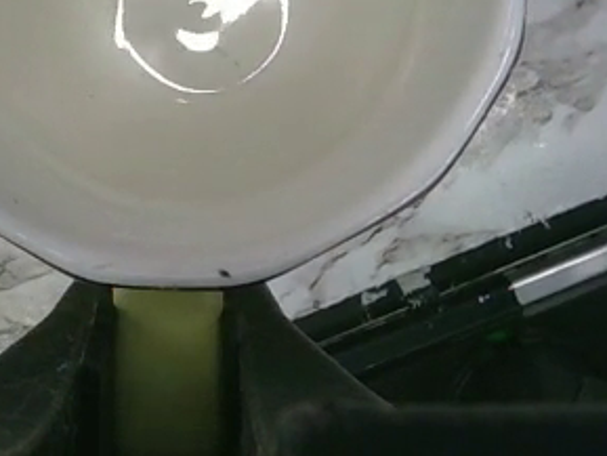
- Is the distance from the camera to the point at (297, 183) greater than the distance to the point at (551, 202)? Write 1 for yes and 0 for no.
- 0
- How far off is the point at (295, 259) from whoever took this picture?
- Depth: 102 mm.
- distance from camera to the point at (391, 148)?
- About 103 mm from the camera.
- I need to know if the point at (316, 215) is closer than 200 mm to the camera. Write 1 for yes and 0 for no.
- 1
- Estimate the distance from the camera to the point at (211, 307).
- Maybe 112 mm.
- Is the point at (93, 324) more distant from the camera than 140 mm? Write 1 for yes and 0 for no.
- 0
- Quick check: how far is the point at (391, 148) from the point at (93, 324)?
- About 44 mm apart.
